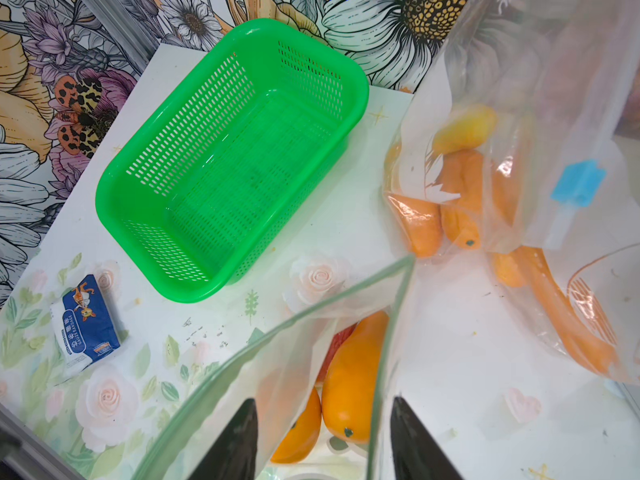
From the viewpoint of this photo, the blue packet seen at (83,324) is 41 centimeters away.
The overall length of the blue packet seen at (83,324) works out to 11 centimeters.
